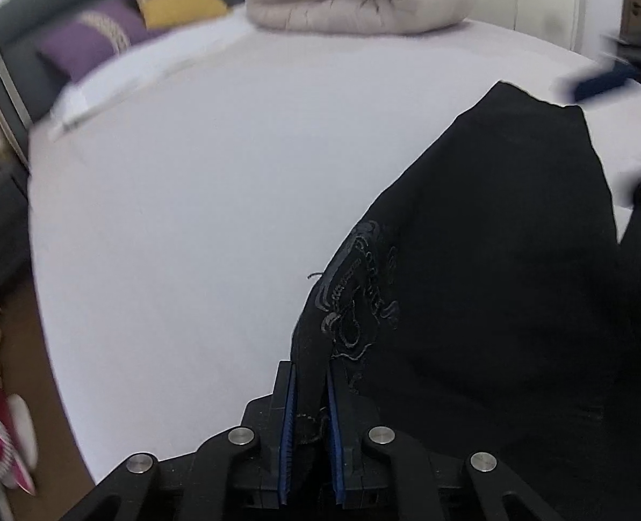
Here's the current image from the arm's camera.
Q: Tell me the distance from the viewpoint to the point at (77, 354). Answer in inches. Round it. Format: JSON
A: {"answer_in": 9}
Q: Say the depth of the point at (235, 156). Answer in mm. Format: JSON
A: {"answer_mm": 396}
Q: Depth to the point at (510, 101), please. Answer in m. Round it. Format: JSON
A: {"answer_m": 0.45}
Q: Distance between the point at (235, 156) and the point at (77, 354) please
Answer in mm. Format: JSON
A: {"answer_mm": 292}
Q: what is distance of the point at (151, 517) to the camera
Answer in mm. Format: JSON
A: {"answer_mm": 46}
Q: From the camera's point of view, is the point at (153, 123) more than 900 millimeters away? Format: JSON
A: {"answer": false}
